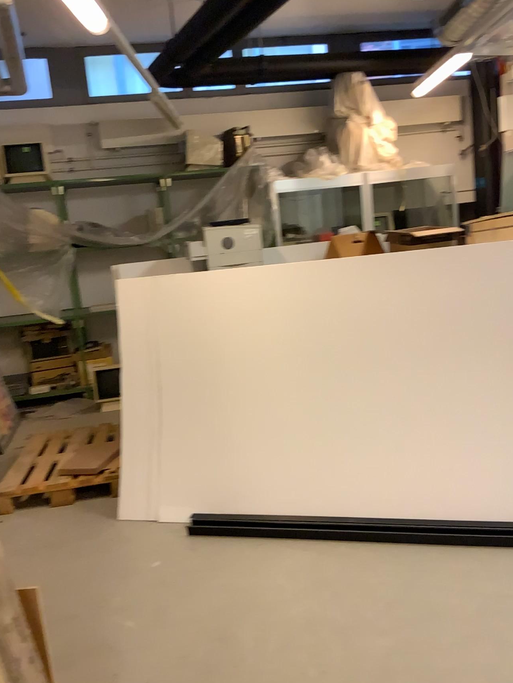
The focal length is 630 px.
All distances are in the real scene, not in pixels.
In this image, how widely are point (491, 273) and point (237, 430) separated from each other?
1559mm

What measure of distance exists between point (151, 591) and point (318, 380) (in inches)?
52.0

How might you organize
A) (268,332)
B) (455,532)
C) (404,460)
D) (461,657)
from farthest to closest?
(268,332) → (404,460) → (455,532) → (461,657)

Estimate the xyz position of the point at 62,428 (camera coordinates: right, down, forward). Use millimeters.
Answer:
(-1524, 679, 4999)

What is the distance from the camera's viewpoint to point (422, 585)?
2.68 m

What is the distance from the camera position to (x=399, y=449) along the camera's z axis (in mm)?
3244

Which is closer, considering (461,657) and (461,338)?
(461,657)

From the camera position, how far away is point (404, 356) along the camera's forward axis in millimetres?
3223

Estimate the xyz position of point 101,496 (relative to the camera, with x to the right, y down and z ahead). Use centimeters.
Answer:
(-97, 97, 398)

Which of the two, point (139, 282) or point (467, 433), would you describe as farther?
point (139, 282)

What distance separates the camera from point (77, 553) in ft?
10.7

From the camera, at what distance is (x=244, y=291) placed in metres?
3.49

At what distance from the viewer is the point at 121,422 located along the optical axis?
3663mm

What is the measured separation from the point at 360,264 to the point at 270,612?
172cm

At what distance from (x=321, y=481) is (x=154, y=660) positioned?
50.8 inches

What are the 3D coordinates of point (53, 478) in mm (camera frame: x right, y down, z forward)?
(-1266, 855, 3977)

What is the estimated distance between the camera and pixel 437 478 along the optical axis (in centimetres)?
318

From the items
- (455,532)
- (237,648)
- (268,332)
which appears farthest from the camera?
(268,332)

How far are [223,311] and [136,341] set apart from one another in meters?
0.56

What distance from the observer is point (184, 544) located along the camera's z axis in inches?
128

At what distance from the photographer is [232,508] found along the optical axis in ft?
11.5

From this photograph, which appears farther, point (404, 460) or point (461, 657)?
point (404, 460)

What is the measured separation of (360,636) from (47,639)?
48.2 inches
